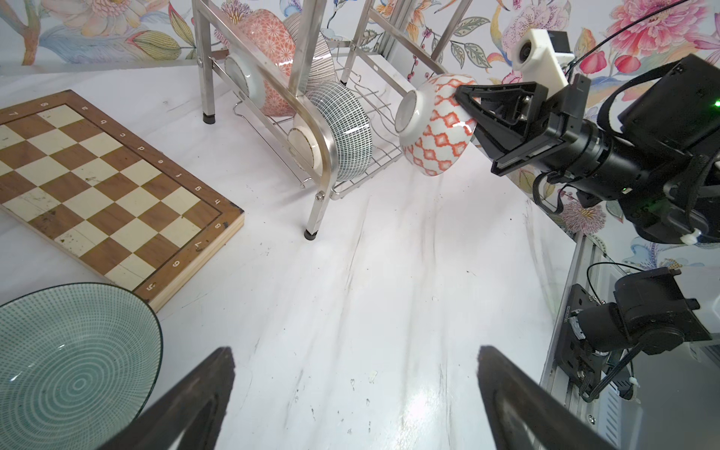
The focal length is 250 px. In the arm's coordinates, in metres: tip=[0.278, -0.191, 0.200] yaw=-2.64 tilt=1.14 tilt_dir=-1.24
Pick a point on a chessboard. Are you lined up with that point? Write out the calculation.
Chessboard: at (101, 194)
Going straight down, the gripper lands at: (283, 400)
Gap right in the image ~ -0.203 m
Gap up in the image ~ 0.152 m
Image right, in the arm's axes = (cos(yaw), sin(yaw)) = (cos(-2.64), sin(-2.64)) = (-0.877, -0.481)
Image up, in the arm's axes = (-sin(yaw), cos(yaw)) = (0.481, -0.877)
Move = gap right * image right + gap up * image up = -0.203 * (-0.877, -0.481) + 0.152 * (0.481, -0.877) = (0.251, -0.036) m
Goal = tip + move = (0.278, -0.191) + (0.251, -0.036) = (0.529, -0.227) m
Length of the move = sqrt(0.251**2 + (-0.036)**2) = 0.254 m
Lined up (within 0.02 m)? 0.254 >= 0.02, so no
